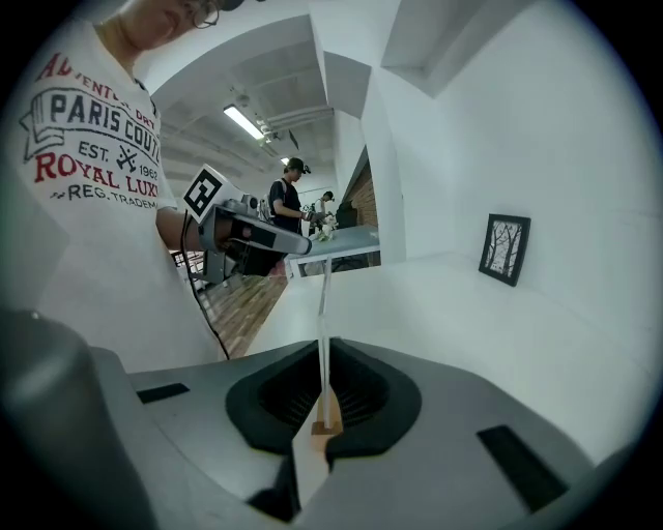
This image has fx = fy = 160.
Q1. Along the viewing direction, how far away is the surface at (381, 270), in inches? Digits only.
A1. 18.3

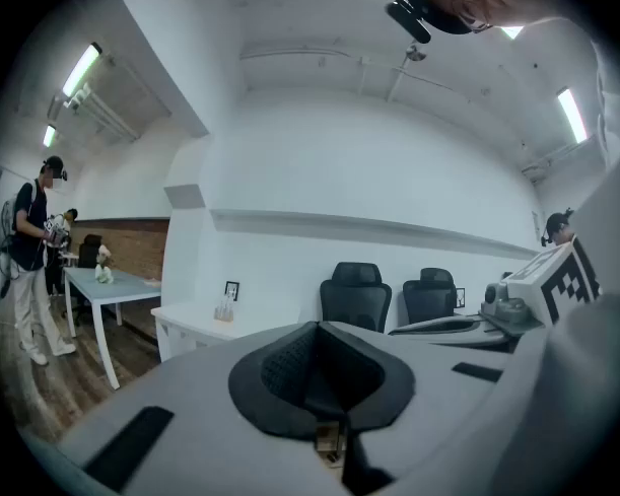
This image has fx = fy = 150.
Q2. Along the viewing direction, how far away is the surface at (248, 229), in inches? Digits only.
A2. 49.1

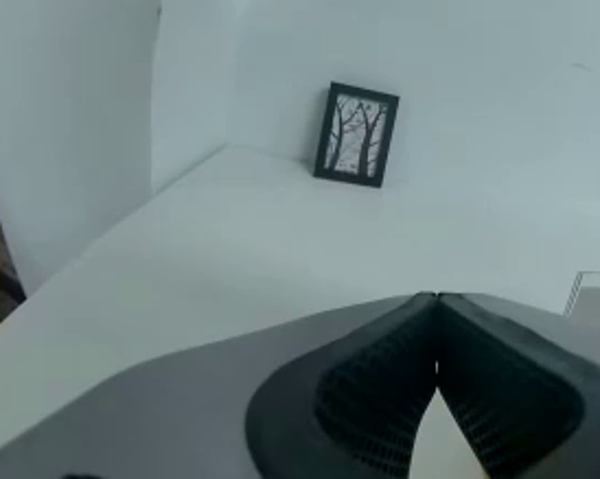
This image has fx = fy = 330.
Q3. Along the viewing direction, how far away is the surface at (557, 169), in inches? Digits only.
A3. 17.9

